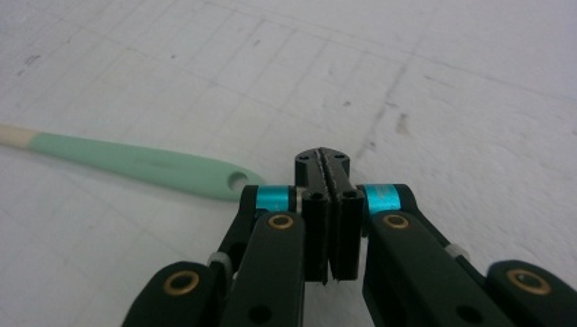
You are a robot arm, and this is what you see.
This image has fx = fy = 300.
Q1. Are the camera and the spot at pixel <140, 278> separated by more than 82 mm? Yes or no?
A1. Yes.

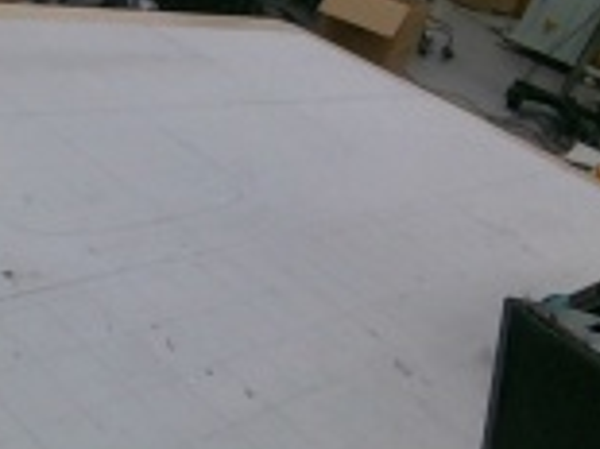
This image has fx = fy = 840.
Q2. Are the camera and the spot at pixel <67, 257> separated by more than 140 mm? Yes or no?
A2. Yes.

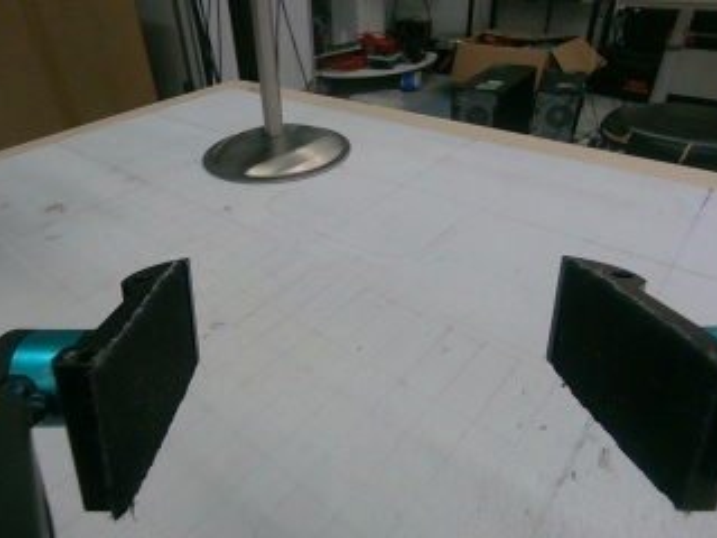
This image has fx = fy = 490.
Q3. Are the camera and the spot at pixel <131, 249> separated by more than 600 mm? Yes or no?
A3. No.

